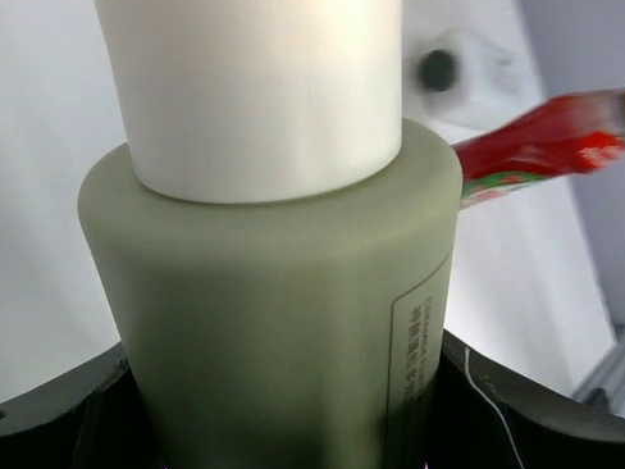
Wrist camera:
120mm: is the spot at (263, 60) farther than that from the camera?
a) Yes b) No
Answer: b) No
Measure how much further back the spot at (451, 313) is relative to the spot at (123, 158).
a) 167mm b) 354mm c) 1602mm d) 753mm
Answer: b) 354mm
Looking at this photo, is the spot at (352, 55) farther from the camera than the spot at (597, 65)?
a) Yes b) No
Answer: b) No
Depth estimate for the spot at (23, 73), please.
a) 1160mm b) 2545mm c) 529mm d) 241mm
Answer: d) 241mm
